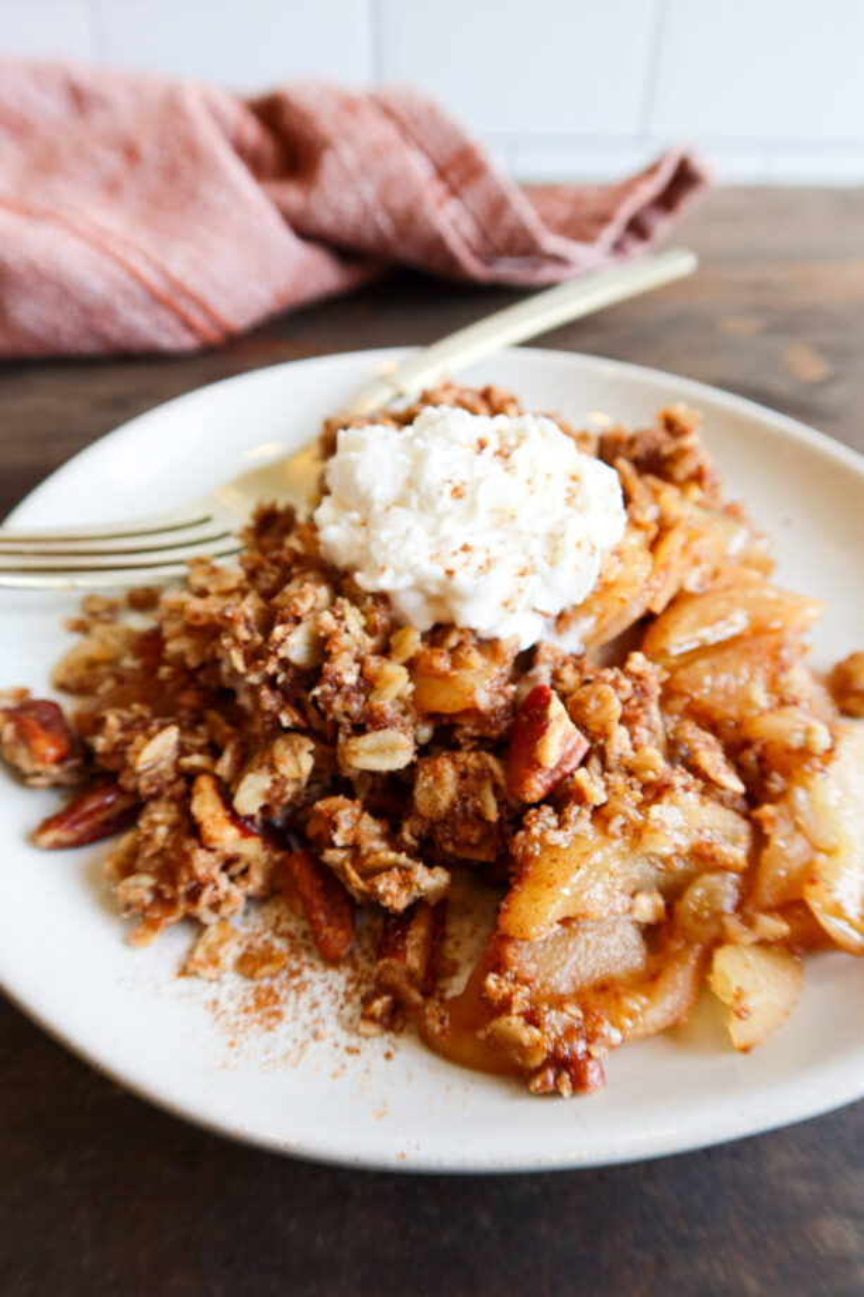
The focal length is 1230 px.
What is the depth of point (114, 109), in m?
0.351
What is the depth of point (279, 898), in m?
0.197
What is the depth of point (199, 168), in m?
0.336
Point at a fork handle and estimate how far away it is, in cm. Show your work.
Position in the image: (525, 324)
Endpoints: (347, 406), (688, 251)
Apparent size = √((688 - 347)² + (406 - 251)²) = 375 px
Real size ≈ 9.3 cm
Distance from the camera = focal length × real size / apparent size = 1230 × 9.3 / 375 = 30.5 cm
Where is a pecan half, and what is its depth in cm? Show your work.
Position in the image: (541, 746)
Endpoints: (532, 801), (551, 690)
Apparent size = √((551 - 532)² + (801 - 690)²) = 113 px
Real size ≈ 1.7 cm
Distance from the camera = focal length × real size / apparent size = 1230 × 1.7 / 113 = 18.5 cm
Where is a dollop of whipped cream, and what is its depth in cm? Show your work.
Position in the image: (470, 519)
Endpoints: (323, 499), (619, 539)
Apparent size = √((619 - 323)² + (539 - 499)²) = 299 px
Real size ≈ 4.9 cm
Distance from the camera = focal length × real size / apparent size = 1230 × 4.9 / 299 = 20.2 cm
